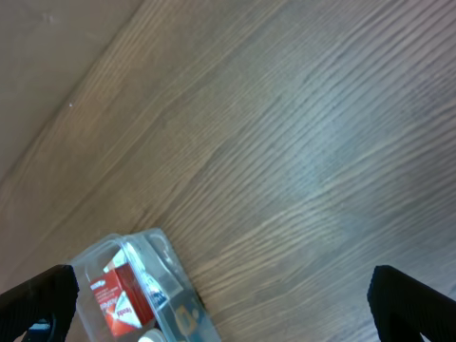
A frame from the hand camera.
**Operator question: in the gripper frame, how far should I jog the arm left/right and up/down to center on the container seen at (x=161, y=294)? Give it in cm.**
left 8.2, down 26.5

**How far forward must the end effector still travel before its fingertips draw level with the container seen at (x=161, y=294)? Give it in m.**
0.246

